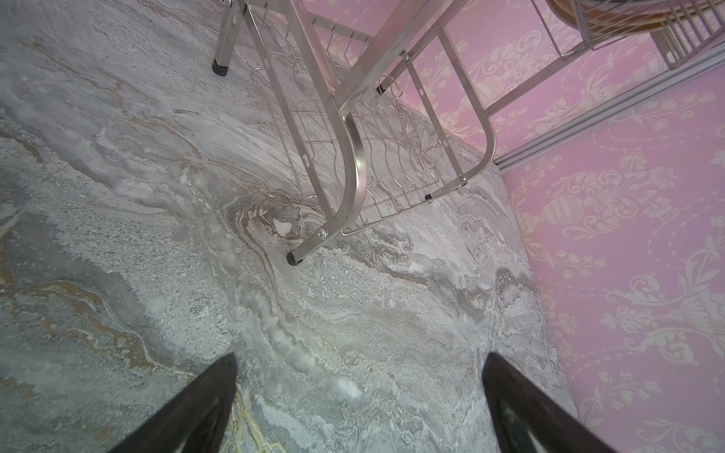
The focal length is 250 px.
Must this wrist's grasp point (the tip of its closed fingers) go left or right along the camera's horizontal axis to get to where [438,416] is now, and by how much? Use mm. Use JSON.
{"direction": "right", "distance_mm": 105}

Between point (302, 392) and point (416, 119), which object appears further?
point (416, 119)

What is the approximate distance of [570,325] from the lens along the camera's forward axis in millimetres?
681

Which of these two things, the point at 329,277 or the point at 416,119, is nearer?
the point at 329,277

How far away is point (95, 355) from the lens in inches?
6.71

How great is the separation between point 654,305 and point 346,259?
739 mm

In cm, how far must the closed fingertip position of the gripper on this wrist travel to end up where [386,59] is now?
14.8

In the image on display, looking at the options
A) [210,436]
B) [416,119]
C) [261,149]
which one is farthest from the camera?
[416,119]

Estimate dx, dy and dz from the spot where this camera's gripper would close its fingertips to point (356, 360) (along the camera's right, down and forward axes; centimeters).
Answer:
(-0.3, 9.7, 19.6)

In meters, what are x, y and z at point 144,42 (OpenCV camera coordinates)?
(-0.220, -0.172, 0.259)

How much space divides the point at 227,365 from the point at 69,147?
0.234 m

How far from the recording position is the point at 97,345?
0.172m

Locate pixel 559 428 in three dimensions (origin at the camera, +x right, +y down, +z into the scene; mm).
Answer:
(49, 47, 62)

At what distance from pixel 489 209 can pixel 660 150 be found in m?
0.397

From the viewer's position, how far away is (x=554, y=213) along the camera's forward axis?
0.746 meters

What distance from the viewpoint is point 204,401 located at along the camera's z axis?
0.244ft

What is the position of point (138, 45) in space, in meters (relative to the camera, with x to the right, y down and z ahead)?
(-0.222, -0.166, 0.255)

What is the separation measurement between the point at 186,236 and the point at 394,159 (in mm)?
350

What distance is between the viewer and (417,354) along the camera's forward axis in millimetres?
351

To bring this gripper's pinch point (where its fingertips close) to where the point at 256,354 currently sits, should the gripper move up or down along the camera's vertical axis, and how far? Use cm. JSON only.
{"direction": "down", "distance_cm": 6.1}

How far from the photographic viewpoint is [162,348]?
7.56 inches

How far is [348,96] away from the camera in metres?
0.167

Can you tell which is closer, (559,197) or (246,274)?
(246,274)

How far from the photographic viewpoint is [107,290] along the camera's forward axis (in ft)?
0.605

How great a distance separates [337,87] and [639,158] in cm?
84.2

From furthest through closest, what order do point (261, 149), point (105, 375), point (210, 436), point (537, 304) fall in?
point (537, 304) → point (261, 149) → point (105, 375) → point (210, 436)

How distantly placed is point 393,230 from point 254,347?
0.249m
